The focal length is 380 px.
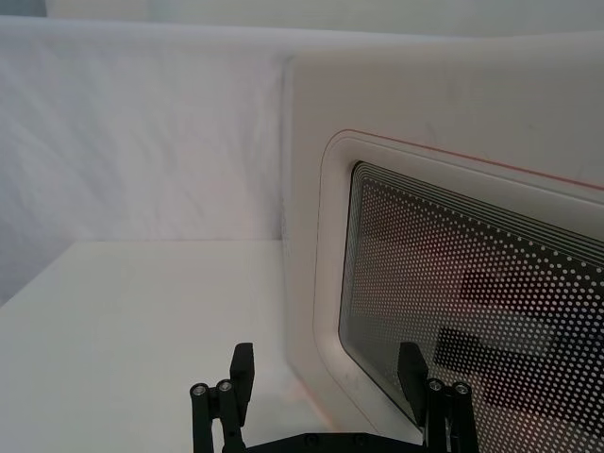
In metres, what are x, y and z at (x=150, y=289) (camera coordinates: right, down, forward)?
(-0.180, 0.073, 0.433)

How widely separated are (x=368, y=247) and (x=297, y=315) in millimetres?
104

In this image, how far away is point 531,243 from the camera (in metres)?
0.131

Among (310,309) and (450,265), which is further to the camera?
(310,309)

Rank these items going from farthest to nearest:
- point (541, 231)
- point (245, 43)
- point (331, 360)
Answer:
point (245, 43) > point (331, 360) > point (541, 231)

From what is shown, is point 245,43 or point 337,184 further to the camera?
point 245,43

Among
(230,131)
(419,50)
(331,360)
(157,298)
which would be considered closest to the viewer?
(419,50)

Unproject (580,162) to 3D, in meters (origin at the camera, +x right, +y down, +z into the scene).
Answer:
(0.080, -0.019, 0.108)

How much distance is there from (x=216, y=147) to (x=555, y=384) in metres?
0.473

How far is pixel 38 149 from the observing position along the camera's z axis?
19.37 inches

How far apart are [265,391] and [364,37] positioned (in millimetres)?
437

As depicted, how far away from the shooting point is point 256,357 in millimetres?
344

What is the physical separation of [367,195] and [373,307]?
6.6 cm

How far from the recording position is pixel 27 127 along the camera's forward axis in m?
0.481

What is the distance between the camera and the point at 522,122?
12.0cm

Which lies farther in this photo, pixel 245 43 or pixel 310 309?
pixel 245 43

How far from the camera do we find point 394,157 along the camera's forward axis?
0.174m

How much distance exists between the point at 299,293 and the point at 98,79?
1.295ft

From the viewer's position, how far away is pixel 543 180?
11.8 cm

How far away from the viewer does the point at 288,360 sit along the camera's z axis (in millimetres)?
335

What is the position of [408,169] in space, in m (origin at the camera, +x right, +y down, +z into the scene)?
(0.047, -0.026, 0.170)

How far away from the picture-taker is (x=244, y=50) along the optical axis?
0.468 metres

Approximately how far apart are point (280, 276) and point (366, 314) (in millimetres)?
258
